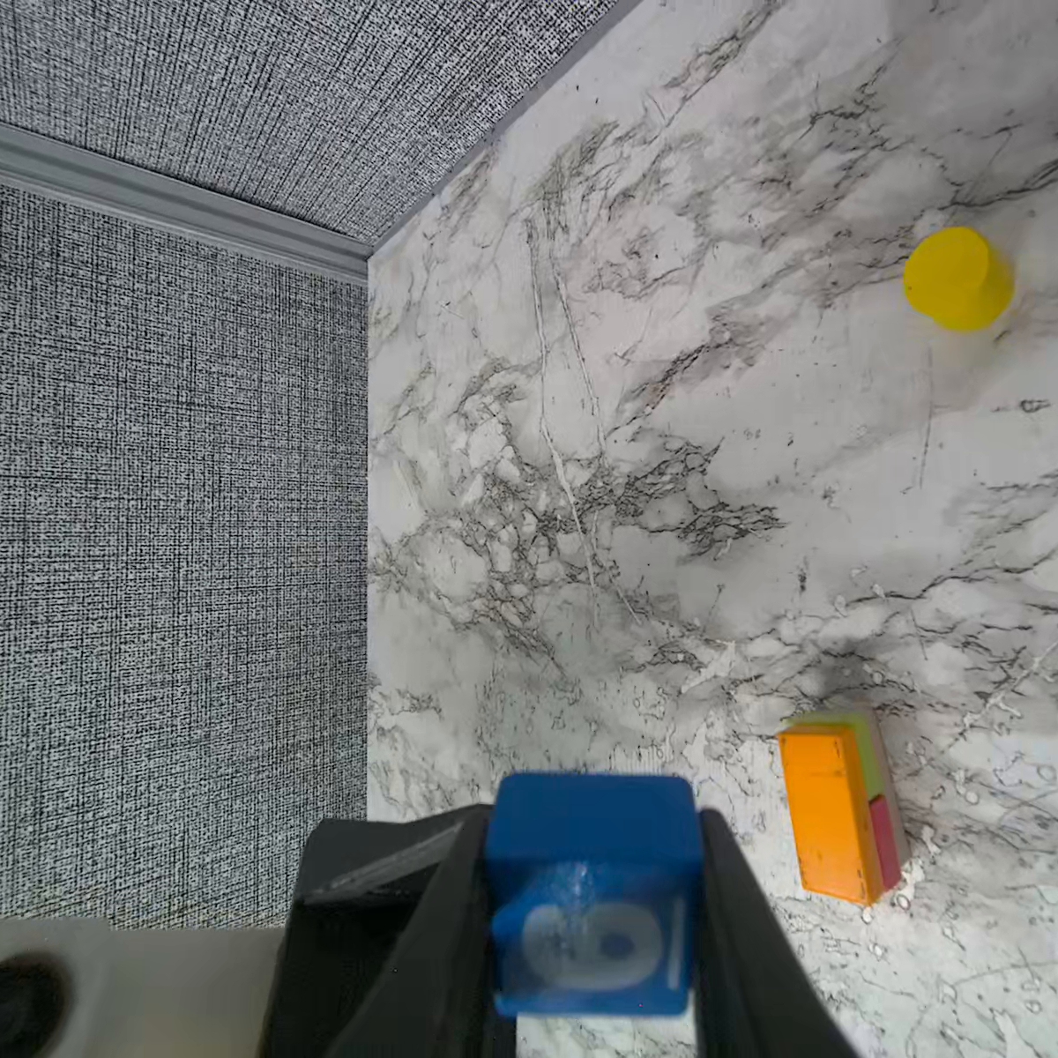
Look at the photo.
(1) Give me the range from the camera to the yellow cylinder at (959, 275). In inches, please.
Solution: Its depth is about 8.4 inches.
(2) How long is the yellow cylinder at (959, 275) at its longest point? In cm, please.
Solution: Probably 4.1 centimeters.
